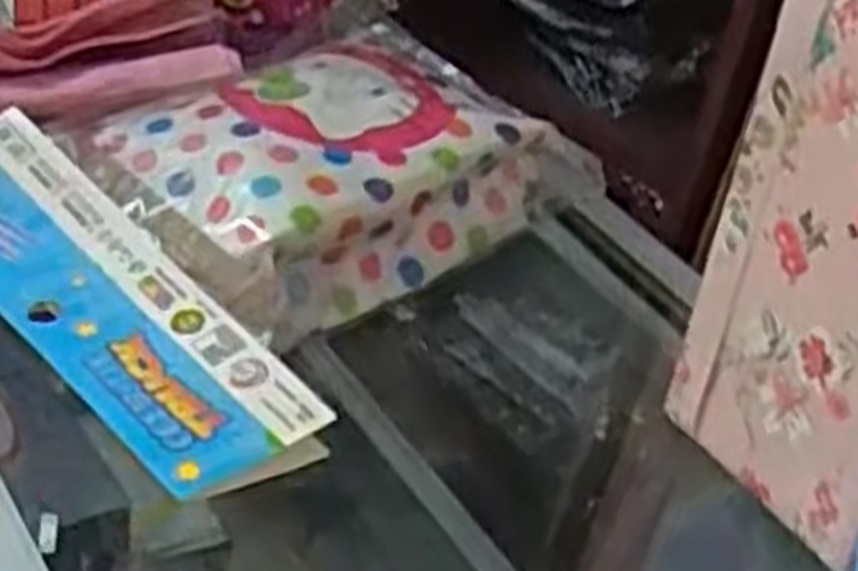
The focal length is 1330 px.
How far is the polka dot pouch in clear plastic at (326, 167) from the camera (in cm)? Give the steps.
Edges: (56, 140), (599, 191)
True size ≈ 25.2 cm
Size in pixels = √((599 - 56)² + (191 - 140)²) = 545 px
Depth = focal length × true size / size in pixels = 1330 × 25.2 / 545 = 61.5 cm
